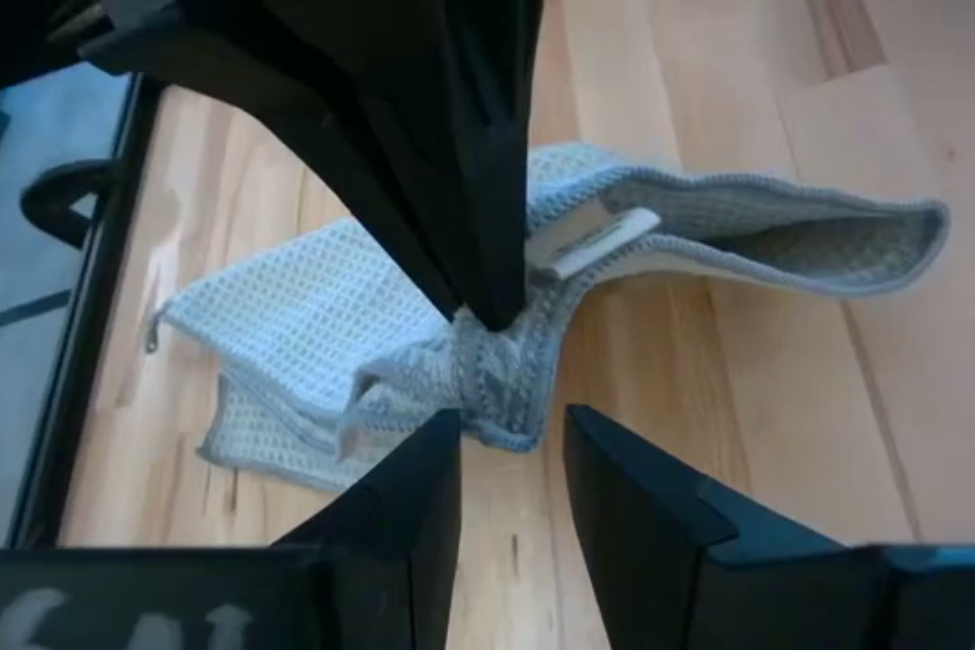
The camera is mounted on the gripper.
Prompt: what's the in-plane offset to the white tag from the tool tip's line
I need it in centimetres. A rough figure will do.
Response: About 3 centimeters to the right and 3 centimeters up.

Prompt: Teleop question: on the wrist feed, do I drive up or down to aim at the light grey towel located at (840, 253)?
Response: Direction: up.

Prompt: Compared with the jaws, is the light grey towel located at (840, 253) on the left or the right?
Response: Confirmed: right.

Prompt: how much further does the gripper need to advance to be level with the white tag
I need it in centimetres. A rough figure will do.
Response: Approx. 3 centimeters.

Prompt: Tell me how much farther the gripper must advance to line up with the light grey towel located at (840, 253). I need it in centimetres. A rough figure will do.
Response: 7 centimeters forward.

